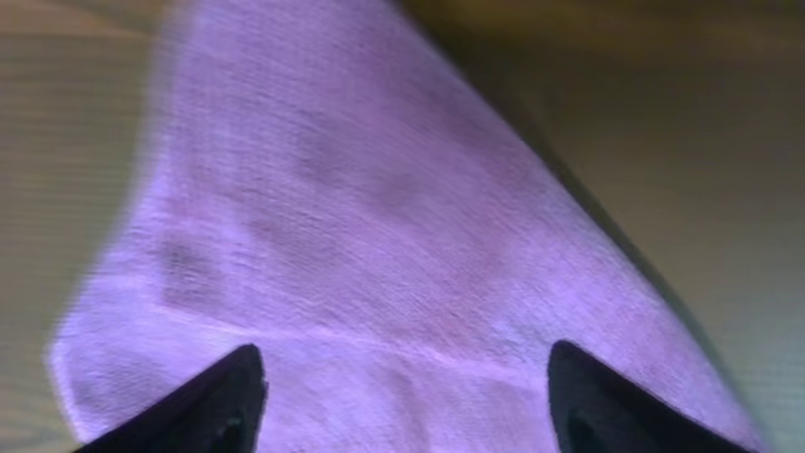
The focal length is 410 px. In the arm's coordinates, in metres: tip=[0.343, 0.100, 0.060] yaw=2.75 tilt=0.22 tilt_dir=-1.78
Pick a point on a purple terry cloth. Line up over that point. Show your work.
Purple terry cloth: pixel (354, 233)
Going straight down, the gripper lands at: (406, 274)
Error right in the image ≈ -0.021 m
Error up in the image ≈ 0.017 m
Image right, in the arm's axes = (cos(yaw), sin(yaw)) = (cos(2.75), sin(2.75)) = (-0.924, 0.382)
Image up, in the arm's axes = (-sin(yaw), cos(yaw)) = (-0.382, -0.924)
Move = error right · image right + error up · image up = -0.021 · (-0.924, 0.382) + 0.017 · (-0.382, -0.924) = (0.013, -0.024) m
New position = tip + move = (0.343, 0.100) + (0.013, -0.024) = (0.356, 0.076) m
Distance to move = √(0.013² + (-0.024)²) = 0.027 m
Already lined up (within 0.02 m)? 0.027 ≥ 0.02, so no
